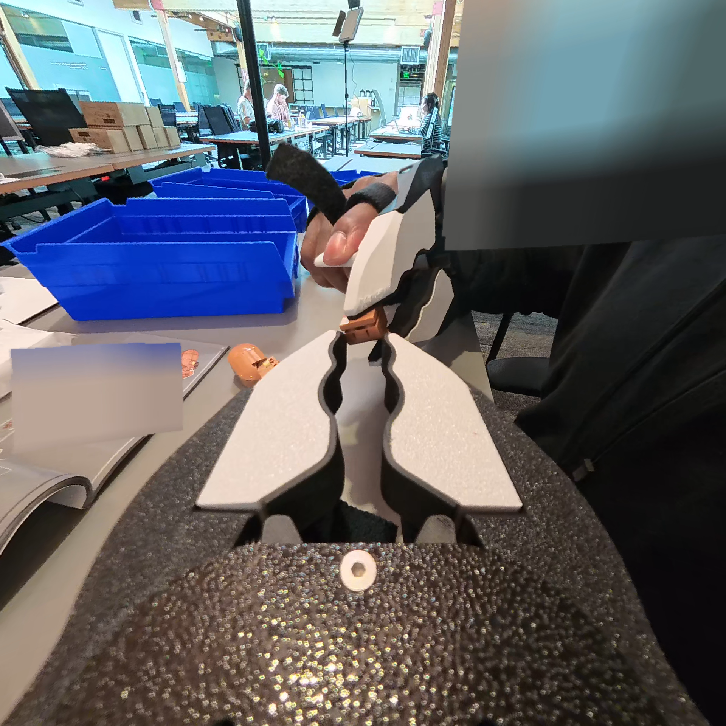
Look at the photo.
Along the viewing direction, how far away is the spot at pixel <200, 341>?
about 14.6 in
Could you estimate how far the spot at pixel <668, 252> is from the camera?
about 8.1 in
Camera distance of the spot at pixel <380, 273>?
about 5.3 in
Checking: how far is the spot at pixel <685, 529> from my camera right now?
about 6.0 in
